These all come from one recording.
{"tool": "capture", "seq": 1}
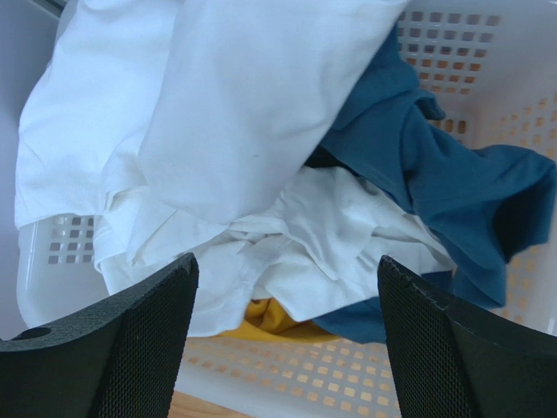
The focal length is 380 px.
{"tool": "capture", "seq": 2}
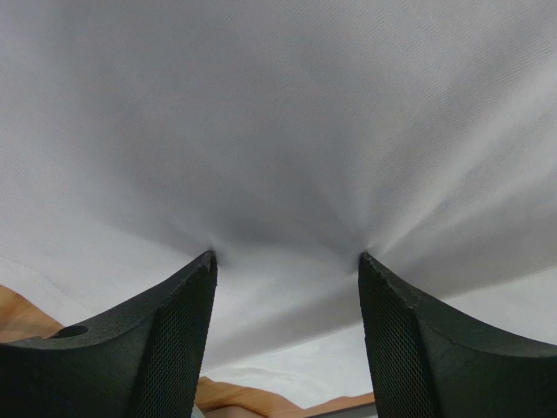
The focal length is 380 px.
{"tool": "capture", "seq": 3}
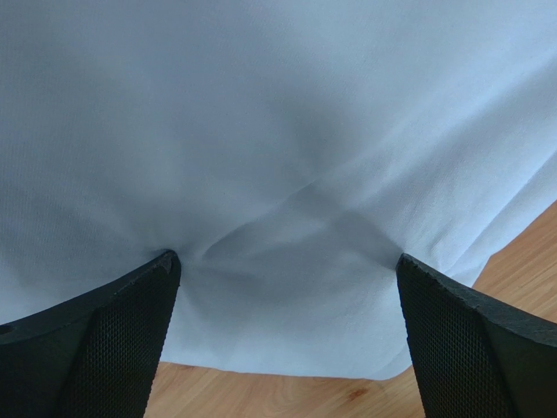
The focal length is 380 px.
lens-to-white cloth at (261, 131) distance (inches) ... 5
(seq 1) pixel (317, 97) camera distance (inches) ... 7
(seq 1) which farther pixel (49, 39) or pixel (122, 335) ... pixel (49, 39)
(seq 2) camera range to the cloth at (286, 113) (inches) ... 4
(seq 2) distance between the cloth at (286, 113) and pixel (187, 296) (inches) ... 2
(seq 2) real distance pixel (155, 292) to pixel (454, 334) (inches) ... 3
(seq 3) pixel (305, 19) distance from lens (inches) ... 4
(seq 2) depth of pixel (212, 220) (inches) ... 5
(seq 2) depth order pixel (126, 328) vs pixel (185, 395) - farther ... pixel (185, 395)
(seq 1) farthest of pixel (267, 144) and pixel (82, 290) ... pixel (82, 290)
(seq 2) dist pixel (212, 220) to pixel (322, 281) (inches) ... 2
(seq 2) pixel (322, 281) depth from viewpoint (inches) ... 6
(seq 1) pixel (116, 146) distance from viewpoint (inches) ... 10
